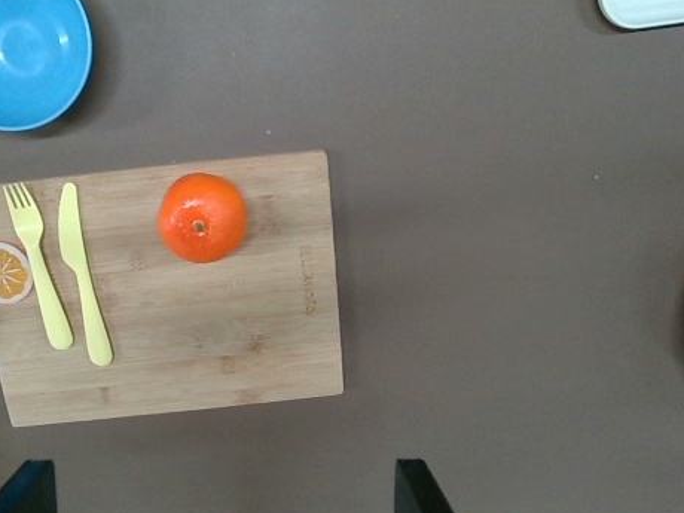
Q: Which half of the photo would you search to find the orange seen at (201, 222), left or right?
A: Left.
Q: If this photo were rotated 180 degrees, would the orange seen at (201, 222) end up left of centre?
A: No.
